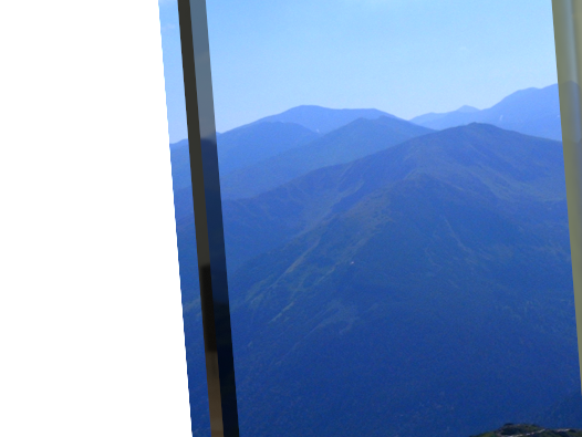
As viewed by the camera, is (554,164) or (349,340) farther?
(349,340)

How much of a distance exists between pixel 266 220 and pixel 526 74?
264cm

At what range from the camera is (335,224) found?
9139 millimetres

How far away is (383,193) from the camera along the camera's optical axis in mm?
9053

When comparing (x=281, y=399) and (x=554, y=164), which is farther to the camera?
(x=281, y=399)

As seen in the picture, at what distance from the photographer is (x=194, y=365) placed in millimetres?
9104

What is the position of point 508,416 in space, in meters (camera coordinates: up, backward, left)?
(-1.74, -8.85, -1.89)

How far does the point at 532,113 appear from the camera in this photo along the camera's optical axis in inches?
340

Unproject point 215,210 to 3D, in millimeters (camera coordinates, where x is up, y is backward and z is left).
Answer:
(24, -3026, 235)

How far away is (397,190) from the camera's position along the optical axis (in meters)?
9.02

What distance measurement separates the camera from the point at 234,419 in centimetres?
306

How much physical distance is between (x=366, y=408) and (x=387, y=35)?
3418 millimetres

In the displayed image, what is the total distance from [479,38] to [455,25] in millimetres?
241

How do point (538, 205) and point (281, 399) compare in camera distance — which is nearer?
point (538, 205)

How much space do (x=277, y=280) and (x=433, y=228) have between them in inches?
59.2

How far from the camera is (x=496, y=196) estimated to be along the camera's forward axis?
8.78 meters

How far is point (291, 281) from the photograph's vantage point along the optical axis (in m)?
9.20

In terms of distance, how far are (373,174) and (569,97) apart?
665cm

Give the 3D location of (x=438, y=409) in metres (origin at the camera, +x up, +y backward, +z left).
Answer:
(-1.72, -9.02, -1.32)

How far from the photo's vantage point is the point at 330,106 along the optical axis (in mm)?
9107

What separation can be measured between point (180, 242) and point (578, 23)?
692cm
